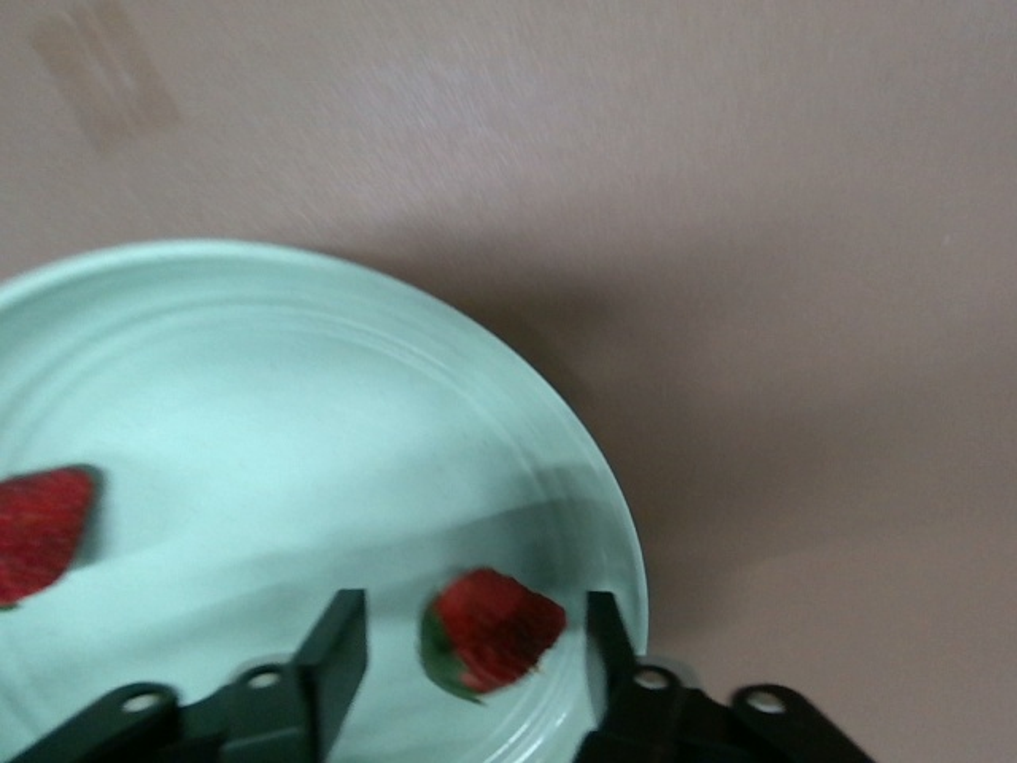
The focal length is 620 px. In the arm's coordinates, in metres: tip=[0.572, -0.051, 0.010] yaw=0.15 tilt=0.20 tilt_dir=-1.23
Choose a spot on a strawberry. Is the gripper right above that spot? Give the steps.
Strawberry: pixel (490, 635)
Spot straight below the gripper: (474, 621)
Error right in the image ≈ 0.003 m
Error up in the image ≈ 0.003 m
Image right, in the arm's axes = (cos(yaw), sin(yaw)) = (cos(0.15), sin(0.15)) = (0.989, 0.149)
Image up, in the arm's axes = (-sin(yaw), cos(yaw)) = (-0.149, 0.989)
Move = error right × image right + error up × image up = 0.003 × (0.989, 0.149) + 0.003 × (-0.149, 0.989) = (0.003, 0.003) m
Target = tip + move = (0.572, -0.051) + (0.003, 0.003) = (0.575, -0.048) m
Distance to move = √(0.003² + 0.003²) = 0.004 m
Lined up (within 0.02 m)? 0.004 < 0.02, so yes
